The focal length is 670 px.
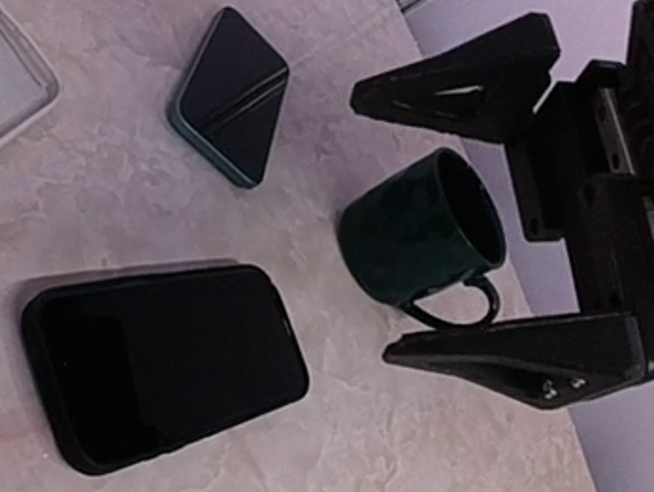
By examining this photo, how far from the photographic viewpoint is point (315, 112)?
1.655 ft

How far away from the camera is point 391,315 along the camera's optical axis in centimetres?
46.7

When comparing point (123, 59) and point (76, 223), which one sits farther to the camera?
point (123, 59)

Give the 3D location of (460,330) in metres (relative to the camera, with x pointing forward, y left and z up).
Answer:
(0.207, -0.042, -0.027)

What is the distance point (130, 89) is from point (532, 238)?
22.6 centimetres

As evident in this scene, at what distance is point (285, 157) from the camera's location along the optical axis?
1.464 feet

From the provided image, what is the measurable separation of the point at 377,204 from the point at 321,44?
0.657ft

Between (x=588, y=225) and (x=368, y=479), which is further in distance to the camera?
(x=368, y=479)

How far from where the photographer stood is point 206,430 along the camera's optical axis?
281 mm

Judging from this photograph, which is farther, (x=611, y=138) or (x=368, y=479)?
(x=368, y=479)

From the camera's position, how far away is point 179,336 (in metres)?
0.29

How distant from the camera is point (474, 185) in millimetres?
472

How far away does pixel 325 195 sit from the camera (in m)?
0.47

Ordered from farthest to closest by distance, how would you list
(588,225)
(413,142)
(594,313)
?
(413,142) → (588,225) → (594,313)

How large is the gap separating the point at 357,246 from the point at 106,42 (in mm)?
207

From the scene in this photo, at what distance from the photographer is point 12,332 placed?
0.777 feet

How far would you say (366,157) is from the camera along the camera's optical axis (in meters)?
0.54

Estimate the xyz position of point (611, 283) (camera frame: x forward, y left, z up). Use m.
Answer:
(0.202, -0.092, -0.012)

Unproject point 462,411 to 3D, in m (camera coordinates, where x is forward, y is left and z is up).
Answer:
(0.492, -0.104, -0.127)

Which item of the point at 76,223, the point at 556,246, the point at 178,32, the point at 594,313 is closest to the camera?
the point at 594,313

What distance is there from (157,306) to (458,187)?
10.20 inches

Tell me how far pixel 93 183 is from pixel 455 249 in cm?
22.1

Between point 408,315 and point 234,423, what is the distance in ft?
0.71
